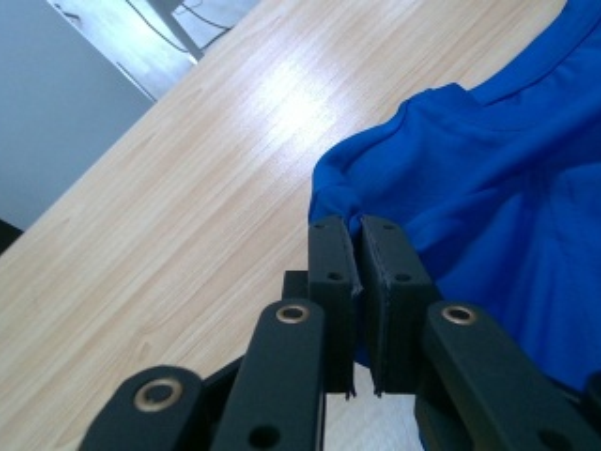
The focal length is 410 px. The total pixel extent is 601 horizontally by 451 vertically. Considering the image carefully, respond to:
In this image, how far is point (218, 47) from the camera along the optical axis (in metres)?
0.345

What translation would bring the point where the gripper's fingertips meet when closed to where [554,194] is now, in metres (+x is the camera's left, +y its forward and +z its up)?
(-0.078, 0.030, 0.019)

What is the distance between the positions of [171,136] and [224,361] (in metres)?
0.189

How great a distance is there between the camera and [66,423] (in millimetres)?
212

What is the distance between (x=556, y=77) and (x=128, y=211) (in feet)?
0.859

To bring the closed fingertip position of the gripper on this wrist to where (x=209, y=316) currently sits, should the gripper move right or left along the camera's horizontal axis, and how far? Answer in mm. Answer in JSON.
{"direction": "left", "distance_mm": 58}

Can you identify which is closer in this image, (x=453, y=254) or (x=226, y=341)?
(x=453, y=254)

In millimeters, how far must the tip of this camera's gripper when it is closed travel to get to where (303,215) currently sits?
91

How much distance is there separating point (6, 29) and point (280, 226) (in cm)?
110.8

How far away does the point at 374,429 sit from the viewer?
0.137m

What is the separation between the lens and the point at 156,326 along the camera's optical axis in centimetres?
21.4

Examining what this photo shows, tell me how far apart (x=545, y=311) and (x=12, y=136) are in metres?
1.249

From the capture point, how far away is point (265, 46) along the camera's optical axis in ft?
1.009

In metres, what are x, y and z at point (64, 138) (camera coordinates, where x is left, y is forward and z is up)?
(0.627, 1.107, 0.233)

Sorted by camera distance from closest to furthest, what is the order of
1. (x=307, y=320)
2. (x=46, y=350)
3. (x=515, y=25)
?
(x=307, y=320) → (x=515, y=25) → (x=46, y=350)

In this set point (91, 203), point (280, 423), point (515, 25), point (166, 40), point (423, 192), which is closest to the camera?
point (280, 423)

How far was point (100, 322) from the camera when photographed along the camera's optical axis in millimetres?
239

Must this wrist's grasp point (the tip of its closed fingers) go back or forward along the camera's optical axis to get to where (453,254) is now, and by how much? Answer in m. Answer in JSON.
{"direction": "forward", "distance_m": 0.027}

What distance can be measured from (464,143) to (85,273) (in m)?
0.244

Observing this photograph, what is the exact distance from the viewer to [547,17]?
0.617ft

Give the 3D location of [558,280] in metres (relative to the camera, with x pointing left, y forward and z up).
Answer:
(-0.079, 0.121, -0.017)

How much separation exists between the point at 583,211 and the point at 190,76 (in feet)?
1.011

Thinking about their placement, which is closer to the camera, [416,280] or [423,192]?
[416,280]

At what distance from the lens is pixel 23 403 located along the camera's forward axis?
23.7 cm

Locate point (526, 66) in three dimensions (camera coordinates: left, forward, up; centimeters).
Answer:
(-10.3, 18.0, 7.2)

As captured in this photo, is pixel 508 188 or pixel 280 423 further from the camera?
pixel 508 188

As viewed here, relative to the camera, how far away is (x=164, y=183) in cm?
28.0
